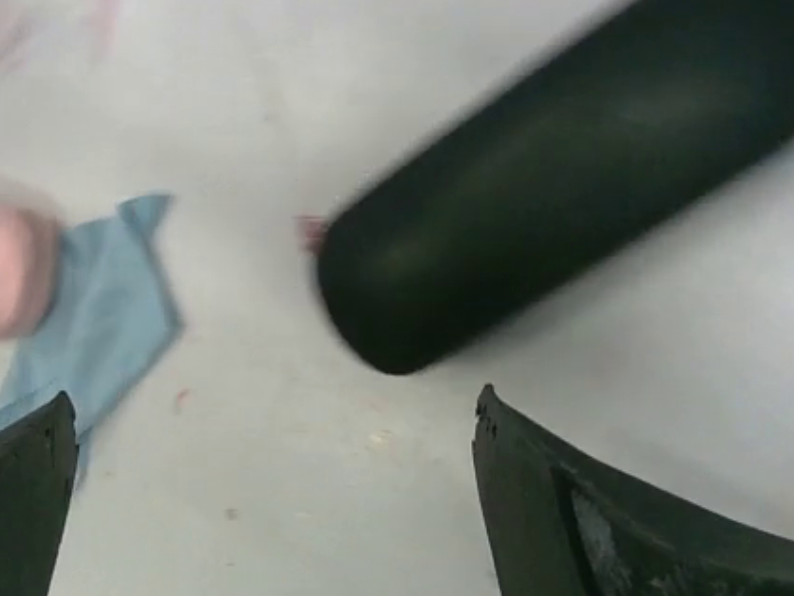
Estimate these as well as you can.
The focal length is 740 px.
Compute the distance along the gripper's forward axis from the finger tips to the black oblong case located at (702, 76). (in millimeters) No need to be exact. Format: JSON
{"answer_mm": 89}

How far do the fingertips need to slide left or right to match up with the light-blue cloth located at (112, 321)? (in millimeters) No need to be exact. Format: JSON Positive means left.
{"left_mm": 75}

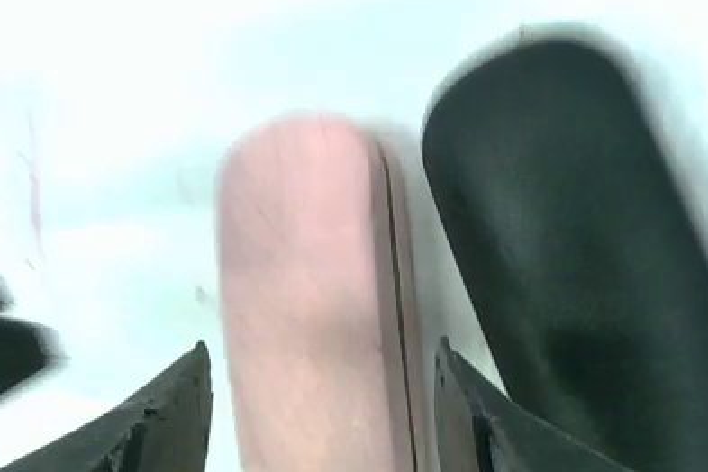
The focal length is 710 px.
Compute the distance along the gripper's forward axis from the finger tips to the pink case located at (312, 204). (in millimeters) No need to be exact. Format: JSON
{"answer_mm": 76}

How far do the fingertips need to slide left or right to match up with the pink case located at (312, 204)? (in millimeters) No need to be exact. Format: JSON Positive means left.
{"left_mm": 5}

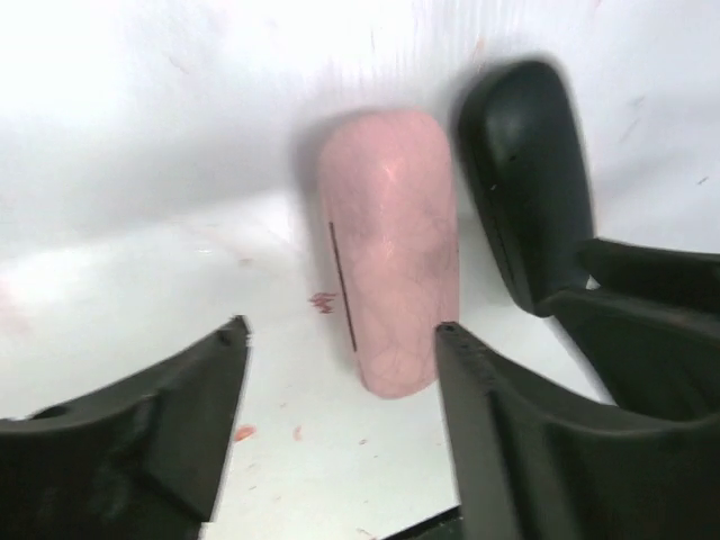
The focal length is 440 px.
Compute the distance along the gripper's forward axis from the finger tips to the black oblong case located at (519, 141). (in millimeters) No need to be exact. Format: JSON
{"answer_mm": 112}

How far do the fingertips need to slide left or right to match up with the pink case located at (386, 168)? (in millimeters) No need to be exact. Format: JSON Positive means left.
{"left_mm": -17}

